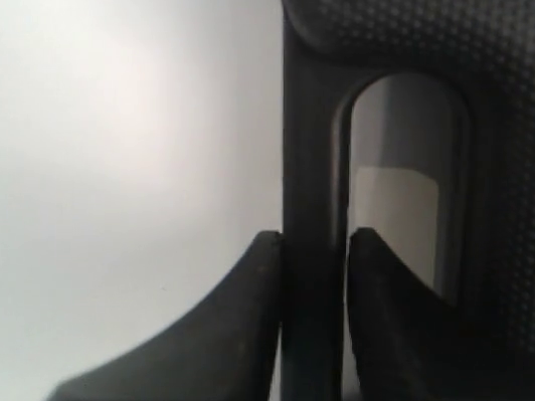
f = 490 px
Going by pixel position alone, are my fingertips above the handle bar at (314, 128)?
No.
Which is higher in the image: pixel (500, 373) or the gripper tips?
The gripper tips are higher in the image.
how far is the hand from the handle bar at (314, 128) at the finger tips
The gap is 4.2 centimetres.
